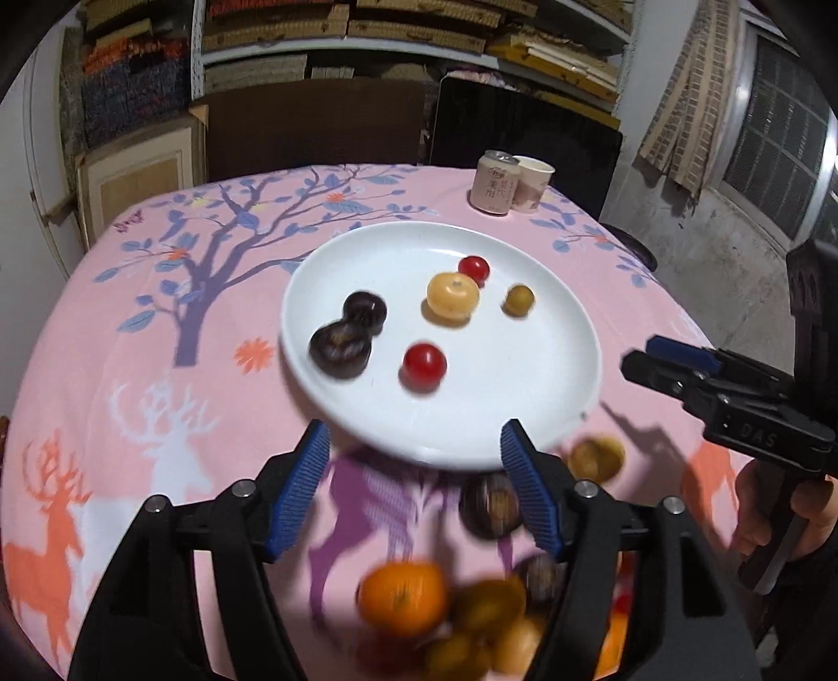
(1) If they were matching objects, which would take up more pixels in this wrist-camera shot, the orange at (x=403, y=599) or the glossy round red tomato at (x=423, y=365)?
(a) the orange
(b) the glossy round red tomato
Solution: a
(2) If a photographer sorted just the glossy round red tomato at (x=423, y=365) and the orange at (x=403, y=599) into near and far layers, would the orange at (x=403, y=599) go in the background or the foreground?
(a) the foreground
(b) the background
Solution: a
